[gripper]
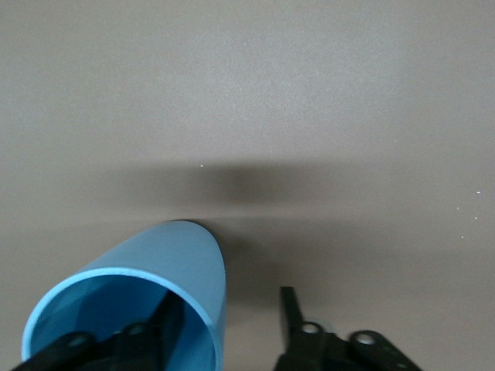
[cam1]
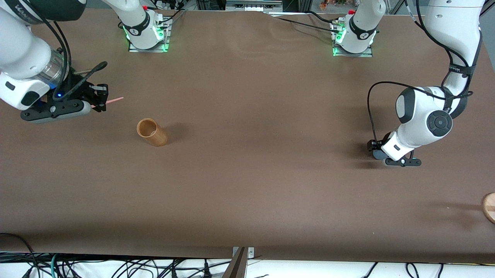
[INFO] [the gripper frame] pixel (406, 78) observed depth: 18.9 cm
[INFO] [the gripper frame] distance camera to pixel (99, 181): 20.6 cm
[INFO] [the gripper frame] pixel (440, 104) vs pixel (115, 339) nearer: Pixel (115, 339)
